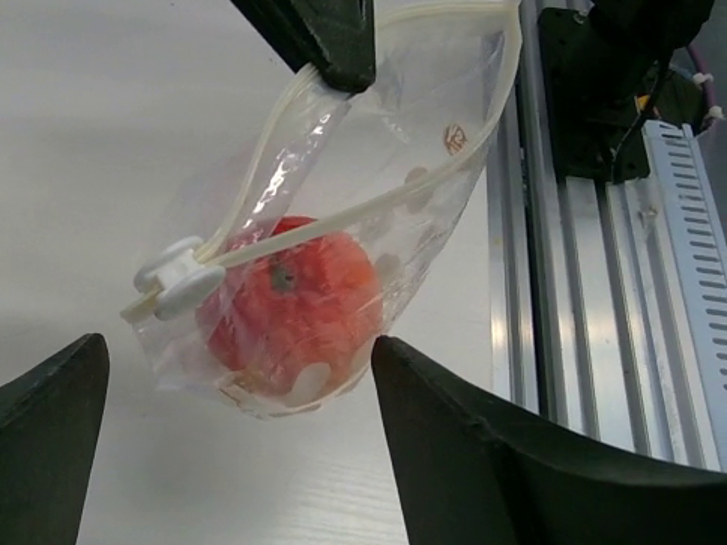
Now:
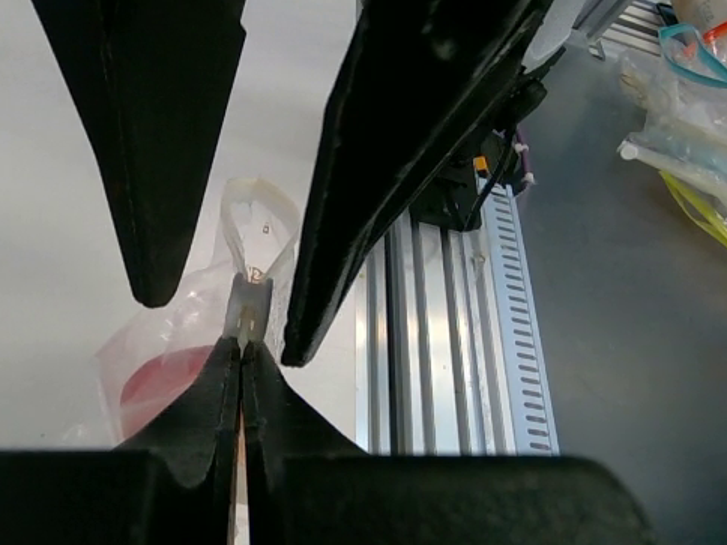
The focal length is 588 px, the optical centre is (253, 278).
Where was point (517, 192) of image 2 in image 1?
[699, 132]
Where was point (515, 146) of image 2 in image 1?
[694, 76]
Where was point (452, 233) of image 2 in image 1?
[611, 185]
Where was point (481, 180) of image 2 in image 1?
[647, 122]
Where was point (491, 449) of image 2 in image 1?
[679, 442]
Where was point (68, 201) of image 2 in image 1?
[171, 183]
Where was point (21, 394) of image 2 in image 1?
[125, 374]
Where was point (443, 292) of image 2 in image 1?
[602, 254]
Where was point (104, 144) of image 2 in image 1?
moved
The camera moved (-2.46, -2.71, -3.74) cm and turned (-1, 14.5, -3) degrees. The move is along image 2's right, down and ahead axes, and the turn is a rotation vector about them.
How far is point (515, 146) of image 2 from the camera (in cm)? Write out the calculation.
Same point in image 1: (694, 76)
Lens distortion: too large to triangulate
Estimated depth ≈ 61.7 cm
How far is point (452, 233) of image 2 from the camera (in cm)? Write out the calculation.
Same point in image 1: (611, 185)
Lens distortion: small
With the camera's turn undone = (611, 185) rotated by (1, -14.5, 3) degrees = (436, 198)
Parallax in y = 198 - 233 = -35 px
Pixels from centre = 198 - 278 = -80 px
Depth = (focal length * move down - pixels from centre * move ahead) / parallax = (588 * (-2.71) - (-80) * (-3.74)) / (-35) = (-1593.48 - 299.2) / (-35) = -1892.68 / (-35) = 54.1 cm
